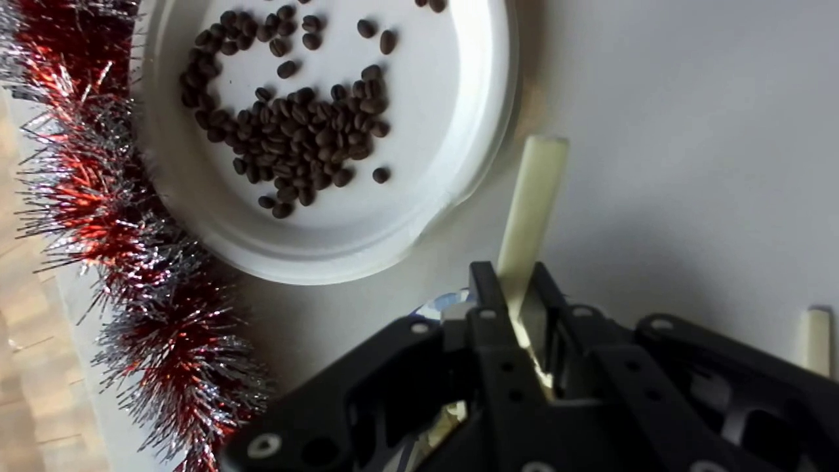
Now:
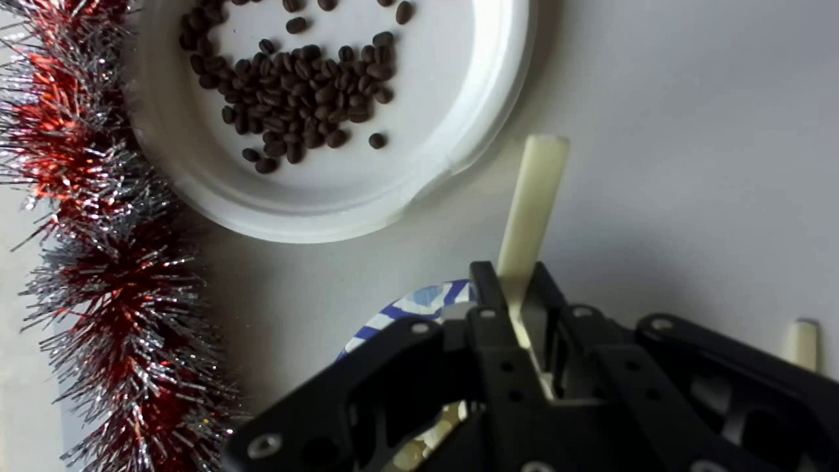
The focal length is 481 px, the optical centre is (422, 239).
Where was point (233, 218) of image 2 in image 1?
[261, 268]
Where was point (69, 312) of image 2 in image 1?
[136, 369]
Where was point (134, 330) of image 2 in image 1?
[192, 381]
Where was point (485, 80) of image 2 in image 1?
[475, 107]
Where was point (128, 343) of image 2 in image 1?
[190, 395]
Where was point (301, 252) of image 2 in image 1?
[327, 287]
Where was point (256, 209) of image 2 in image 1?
[279, 257]
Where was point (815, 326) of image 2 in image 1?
[828, 313]
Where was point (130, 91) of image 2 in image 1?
[147, 159]
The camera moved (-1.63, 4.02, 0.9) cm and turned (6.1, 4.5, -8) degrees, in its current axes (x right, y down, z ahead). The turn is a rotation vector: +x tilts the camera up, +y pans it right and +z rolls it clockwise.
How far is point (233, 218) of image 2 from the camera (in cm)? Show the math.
Match in image 1: (261, 268)
Lens distortion: small
Without the rotation = (261, 268) rotated by (-6.1, -4.5, 8) degrees = (210, 295)
Parallax in y = 295 - 218 = 77 px
Pixels from centre = 295 - 239 = 56 px
Depth = (focal length * move down - pixels from centre * move ahead) / parallax = (481 * 4.02 - 56 * 0.9) / 77 = (1933.62 - 50.4) / 77 = 1883.22 / 77 = 24.5 cm
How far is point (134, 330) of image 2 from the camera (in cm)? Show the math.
Match in image 1: (192, 381)
Lens distortion: small
Without the rotation = (192, 381) rotated by (-6.1, -4.5, 8) degrees = (111, 407)
Parallax in y = 407 - 330 = 77 px
Pixels from centre = 407 - 239 = 168 px
Depth = (focal length * move down - pixels from centre * move ahead) / parallax = (481 * 4.02 - 168 * 0.9) / 77 = (1933.62 - 151.2) / 77 = 1782.42 / 77 = 23.1 cm
